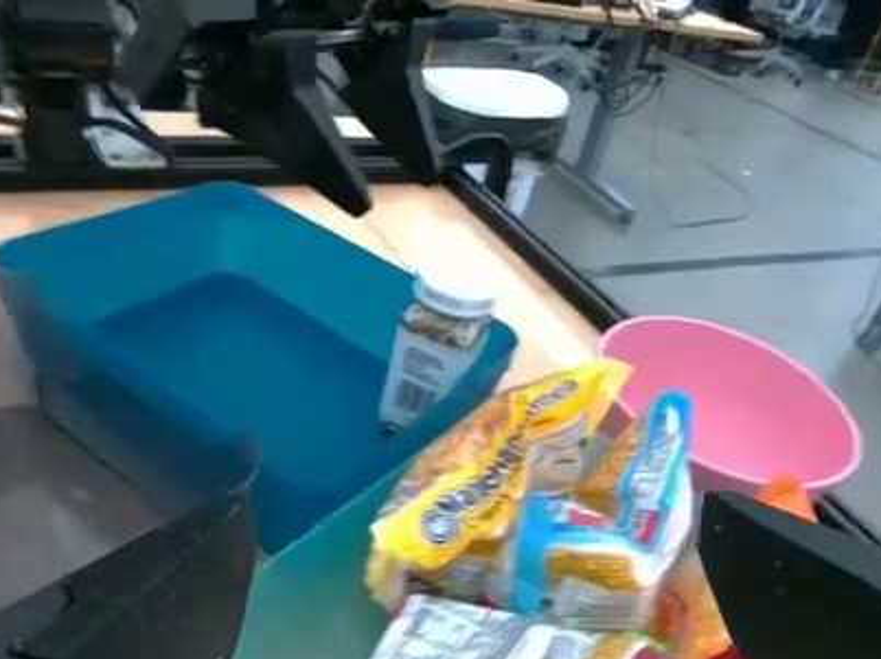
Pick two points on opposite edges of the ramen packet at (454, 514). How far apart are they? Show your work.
True span ~ 13.5 cm
Opposite edges: (378, 599), (595, 361)
Span in pixels = sqrt((595 - 378)**2 + (599 - 361)**2) = 322 px
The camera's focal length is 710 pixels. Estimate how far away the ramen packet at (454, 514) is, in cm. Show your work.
Depth = focal length * true span / span in pixels = 710 * 13.5 / 322 = 29.8 cm
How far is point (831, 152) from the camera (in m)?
4.248
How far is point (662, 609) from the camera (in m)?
0.256
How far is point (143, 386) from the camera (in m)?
0.326
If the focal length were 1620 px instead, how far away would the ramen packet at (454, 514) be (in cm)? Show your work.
Depth = focal length * true span / span in pixels = 1620 * 13.5 / 322 = 67.9 cm
